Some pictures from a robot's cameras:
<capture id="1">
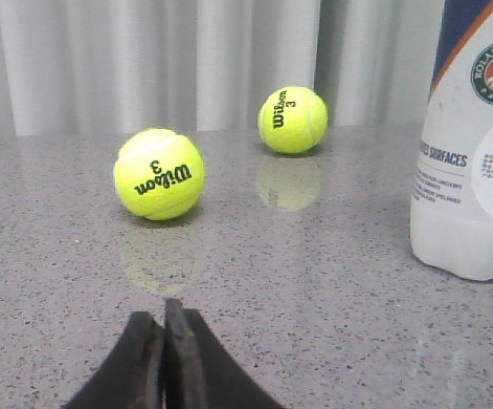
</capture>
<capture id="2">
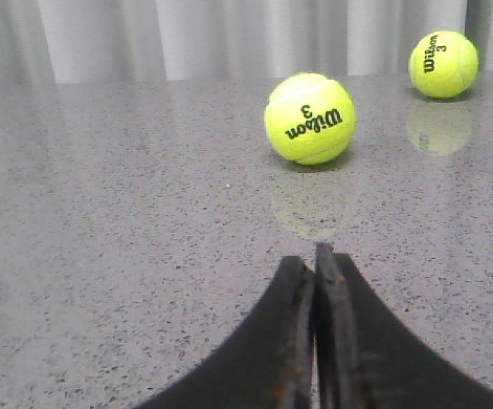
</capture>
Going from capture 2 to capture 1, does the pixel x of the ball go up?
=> no
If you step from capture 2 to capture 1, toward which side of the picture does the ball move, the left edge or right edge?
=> left edge
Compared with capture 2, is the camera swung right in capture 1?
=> yes
